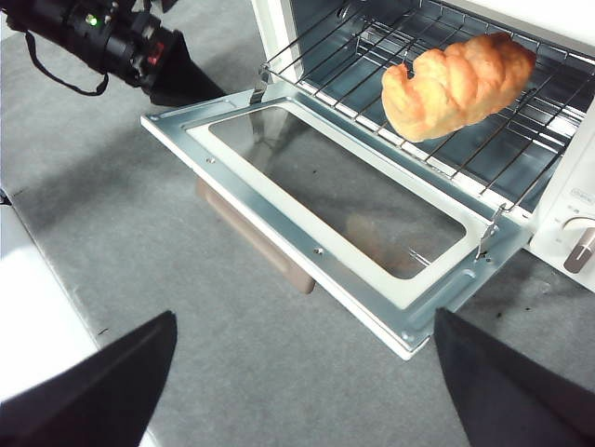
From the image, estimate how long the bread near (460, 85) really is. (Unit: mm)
113 mm
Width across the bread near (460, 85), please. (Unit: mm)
58 mm
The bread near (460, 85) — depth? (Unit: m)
0.29 m
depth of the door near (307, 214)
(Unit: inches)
11 in
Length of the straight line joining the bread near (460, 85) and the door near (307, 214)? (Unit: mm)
138 mm
